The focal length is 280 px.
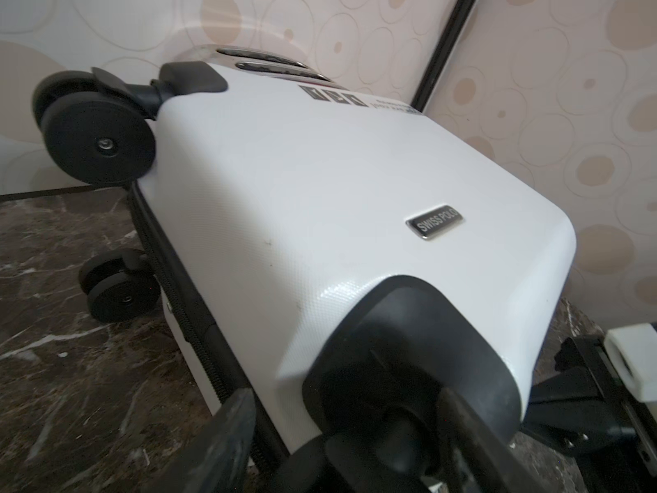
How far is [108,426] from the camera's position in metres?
0.240

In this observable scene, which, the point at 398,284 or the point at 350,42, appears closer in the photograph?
the point at 398,284

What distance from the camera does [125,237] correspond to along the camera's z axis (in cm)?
36.5

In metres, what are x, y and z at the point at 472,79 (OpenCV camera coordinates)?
(0.360, -0.387, 0.660)

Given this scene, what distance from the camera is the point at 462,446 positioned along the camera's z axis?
0.235 feet

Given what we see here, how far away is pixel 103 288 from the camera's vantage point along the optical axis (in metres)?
0.249

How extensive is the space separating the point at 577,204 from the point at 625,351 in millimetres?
575

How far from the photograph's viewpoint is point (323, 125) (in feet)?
0.695

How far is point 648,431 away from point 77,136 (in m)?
0.404

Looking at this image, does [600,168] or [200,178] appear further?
[600,168]

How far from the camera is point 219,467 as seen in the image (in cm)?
7.1

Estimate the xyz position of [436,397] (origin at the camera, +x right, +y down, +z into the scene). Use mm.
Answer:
(36, 47, 90)

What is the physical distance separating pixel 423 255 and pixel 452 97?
737 mm

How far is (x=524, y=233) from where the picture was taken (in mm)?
192

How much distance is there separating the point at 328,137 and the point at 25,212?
0.390 meters

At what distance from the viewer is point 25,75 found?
32.9cm

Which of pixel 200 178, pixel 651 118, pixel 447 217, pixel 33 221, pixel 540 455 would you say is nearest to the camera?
pixel 200 178
